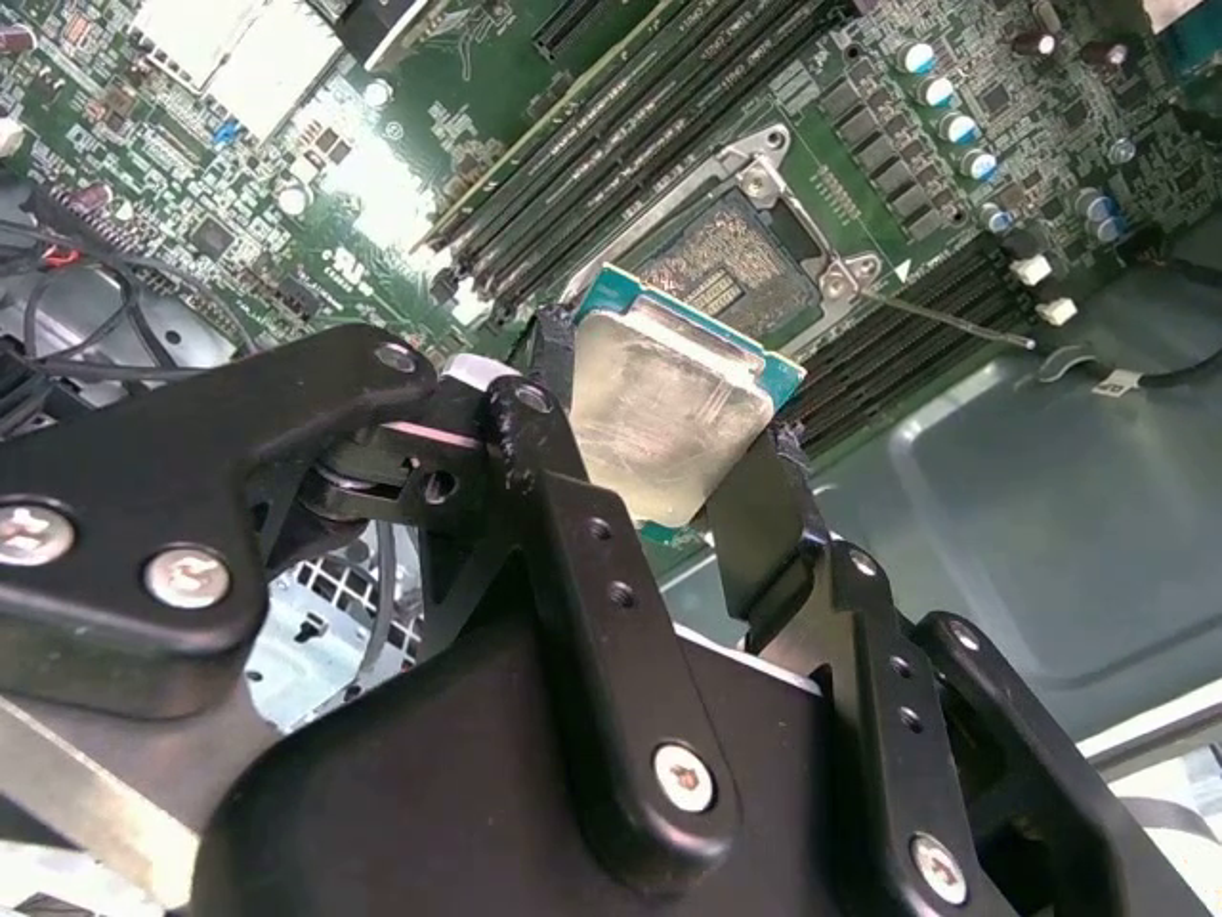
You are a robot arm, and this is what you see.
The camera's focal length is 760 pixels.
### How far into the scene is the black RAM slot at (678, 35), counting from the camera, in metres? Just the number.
0.220

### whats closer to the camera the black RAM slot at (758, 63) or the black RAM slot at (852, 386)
black RAM slot at (758, 63)

